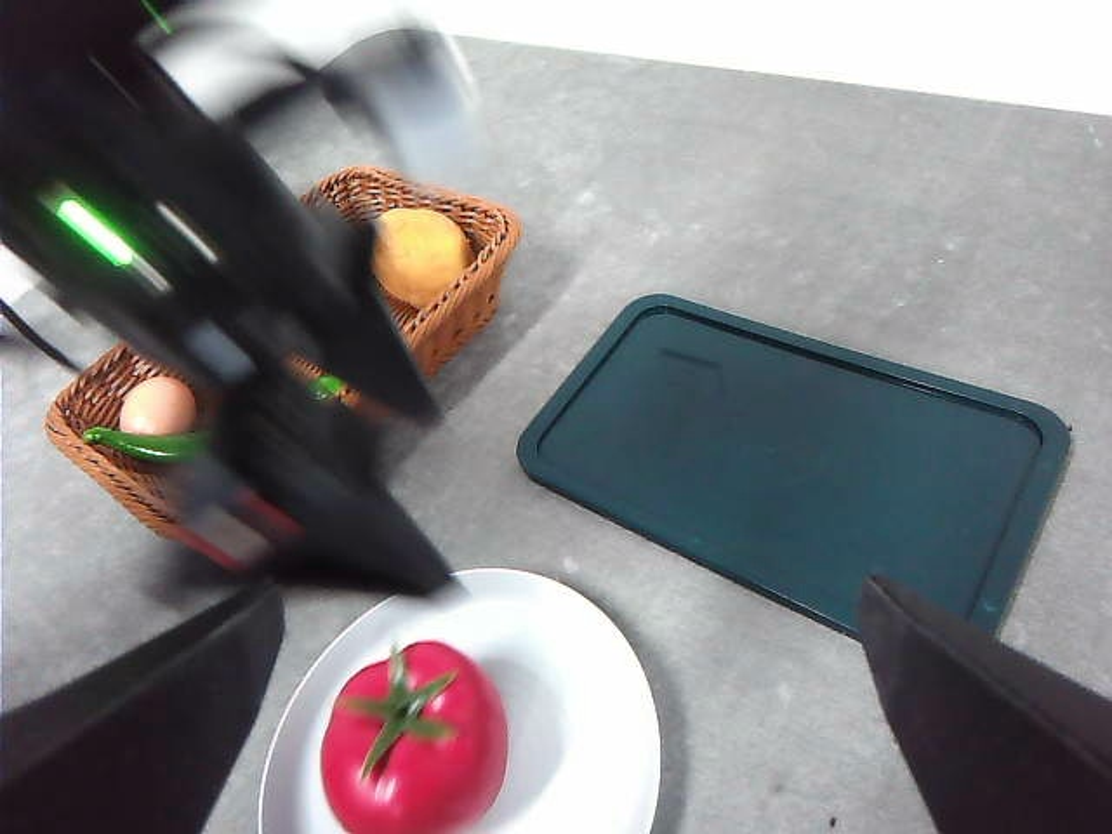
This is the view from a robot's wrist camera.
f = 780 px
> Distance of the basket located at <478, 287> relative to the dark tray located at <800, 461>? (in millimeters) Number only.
220
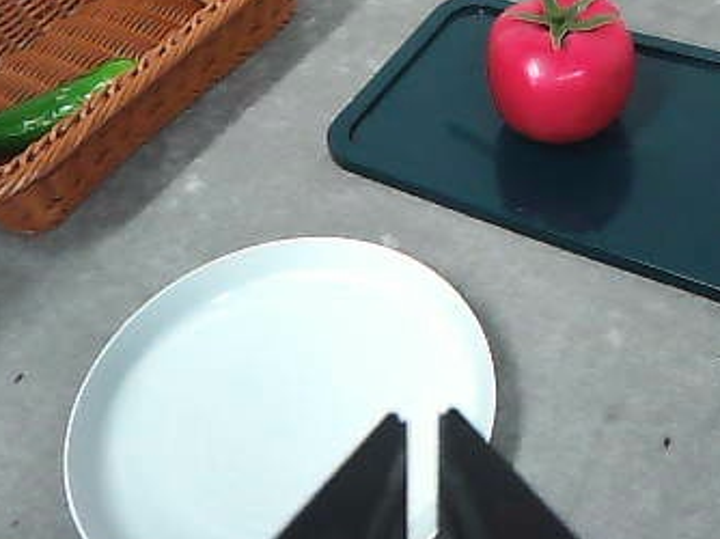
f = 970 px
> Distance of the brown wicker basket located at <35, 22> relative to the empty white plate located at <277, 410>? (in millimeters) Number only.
353
